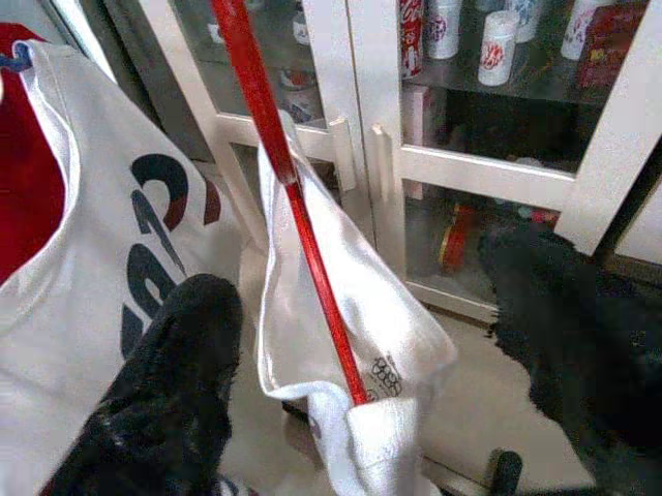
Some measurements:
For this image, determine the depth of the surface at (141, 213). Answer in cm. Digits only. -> 32.1
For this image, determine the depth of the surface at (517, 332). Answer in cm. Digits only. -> 8.7
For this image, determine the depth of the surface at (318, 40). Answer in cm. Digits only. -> 57.9
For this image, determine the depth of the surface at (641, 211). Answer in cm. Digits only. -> 58.1
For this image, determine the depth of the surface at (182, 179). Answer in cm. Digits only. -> 39.0
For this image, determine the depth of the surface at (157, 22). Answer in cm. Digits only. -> 71.1
